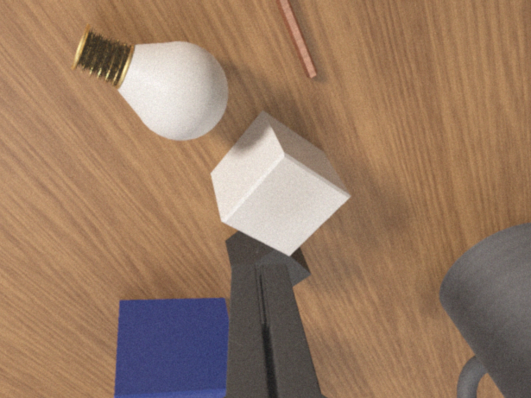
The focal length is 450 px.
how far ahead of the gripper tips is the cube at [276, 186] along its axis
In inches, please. 1.1 inches
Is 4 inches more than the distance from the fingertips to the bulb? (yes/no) yes
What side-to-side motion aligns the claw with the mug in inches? 4.7 inches right
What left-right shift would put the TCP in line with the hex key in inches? 0.6 inches right
